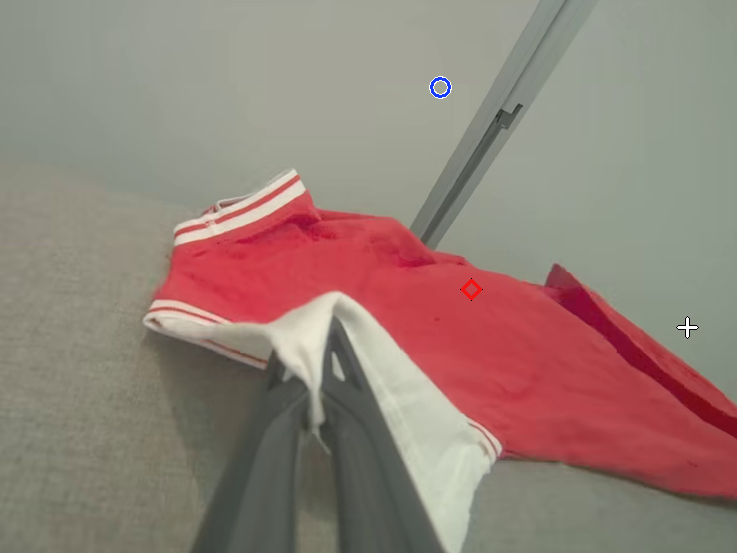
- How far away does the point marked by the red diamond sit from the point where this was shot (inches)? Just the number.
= 10.2
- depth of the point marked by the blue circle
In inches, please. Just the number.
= 21.6
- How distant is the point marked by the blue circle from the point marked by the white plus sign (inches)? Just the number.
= 30.5
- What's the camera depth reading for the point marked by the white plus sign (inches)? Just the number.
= 36.4
